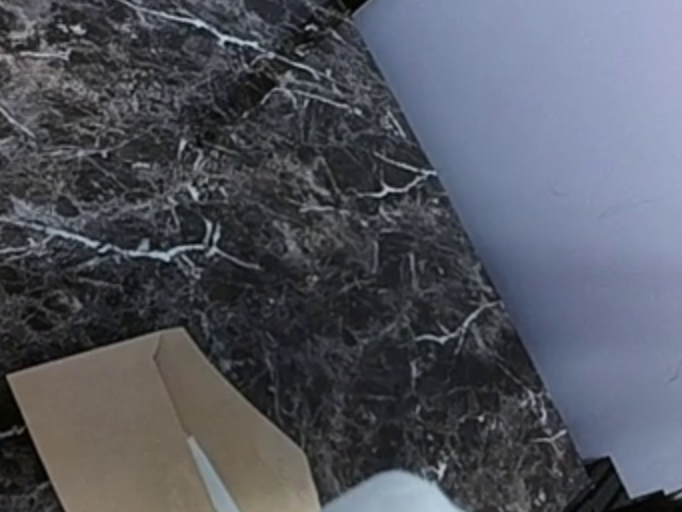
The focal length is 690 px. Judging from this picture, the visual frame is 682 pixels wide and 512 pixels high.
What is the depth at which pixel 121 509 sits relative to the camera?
33.7 cm

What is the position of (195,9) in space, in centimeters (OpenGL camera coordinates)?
(-14.4, 24.0, -63.2)

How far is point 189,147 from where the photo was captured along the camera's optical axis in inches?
20.94

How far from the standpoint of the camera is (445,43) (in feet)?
2.936

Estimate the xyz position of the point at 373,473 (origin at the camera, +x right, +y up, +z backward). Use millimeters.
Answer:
(23, -162, -496)

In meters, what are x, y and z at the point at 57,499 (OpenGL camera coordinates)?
(-0.148, -0.126, -0.321)

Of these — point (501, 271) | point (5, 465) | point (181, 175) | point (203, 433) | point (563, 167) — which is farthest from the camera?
point (501, 271)

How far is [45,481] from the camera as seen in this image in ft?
1.055

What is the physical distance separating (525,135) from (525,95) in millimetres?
51

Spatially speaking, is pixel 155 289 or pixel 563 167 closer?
pixel 155 289

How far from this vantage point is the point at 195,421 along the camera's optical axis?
1.314 feet

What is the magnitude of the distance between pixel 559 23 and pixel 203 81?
0.464 metres

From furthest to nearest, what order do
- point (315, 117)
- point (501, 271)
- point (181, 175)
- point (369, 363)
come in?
1. point (501, 271)
2. point (315, 117)
3. point (369, 363)
4. point (181, 175)

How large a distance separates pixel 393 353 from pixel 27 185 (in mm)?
332

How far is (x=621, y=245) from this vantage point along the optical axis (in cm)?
76.6

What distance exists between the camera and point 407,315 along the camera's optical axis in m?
0.629

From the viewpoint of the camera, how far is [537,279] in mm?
835

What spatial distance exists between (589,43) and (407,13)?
0.275m

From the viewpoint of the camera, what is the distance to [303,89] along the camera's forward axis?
0.698 metres

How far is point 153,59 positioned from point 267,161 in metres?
0.133

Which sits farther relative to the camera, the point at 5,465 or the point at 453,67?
the point at 453,67

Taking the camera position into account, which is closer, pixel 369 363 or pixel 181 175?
pixel 181 175
